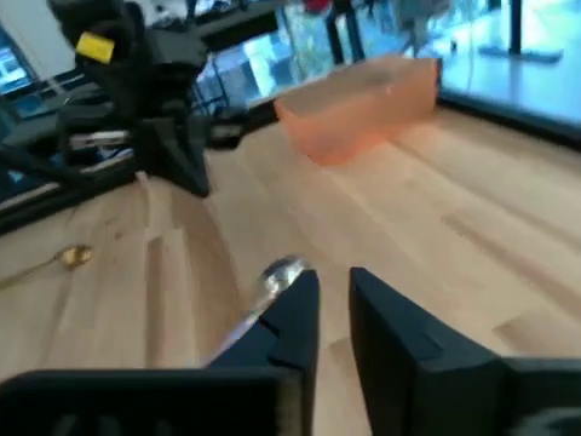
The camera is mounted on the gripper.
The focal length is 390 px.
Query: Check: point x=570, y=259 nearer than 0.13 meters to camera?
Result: No.
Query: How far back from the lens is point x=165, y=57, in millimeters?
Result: 332 millimeters from the camera.
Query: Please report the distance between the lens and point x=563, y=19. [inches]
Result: Roughly 126.3 inches.
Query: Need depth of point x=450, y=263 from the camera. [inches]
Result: Somewhere near 11.5 inches.
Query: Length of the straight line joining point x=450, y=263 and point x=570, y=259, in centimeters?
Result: Approximately 7.6 centimeters.
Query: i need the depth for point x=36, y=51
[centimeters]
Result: Around 266.3 centimeters.
